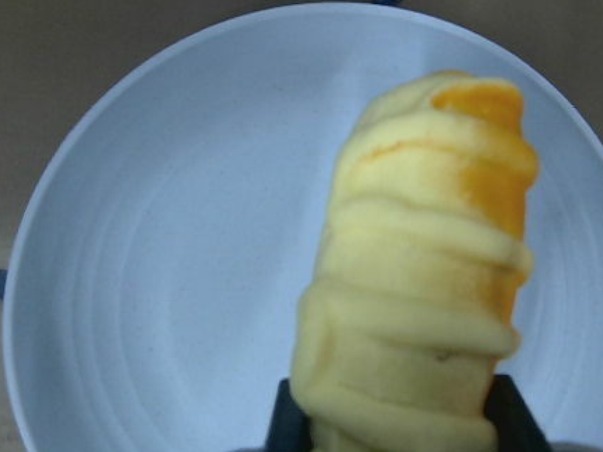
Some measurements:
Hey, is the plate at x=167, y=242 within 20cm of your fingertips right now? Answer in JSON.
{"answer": true}

